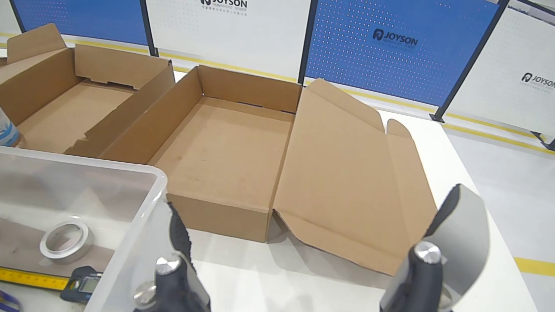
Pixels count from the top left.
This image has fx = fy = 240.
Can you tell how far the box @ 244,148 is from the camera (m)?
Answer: roughly 0.417 m
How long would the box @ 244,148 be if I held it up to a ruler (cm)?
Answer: roughly 48.4 cm
